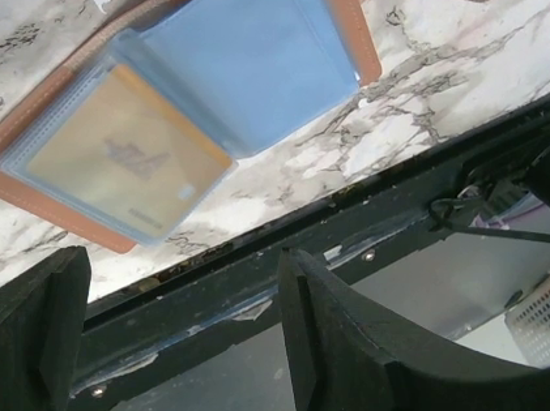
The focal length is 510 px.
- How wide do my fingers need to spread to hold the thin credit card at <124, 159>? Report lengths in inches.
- ~2.3 inches
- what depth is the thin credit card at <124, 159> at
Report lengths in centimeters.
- ~21.2 centimeters
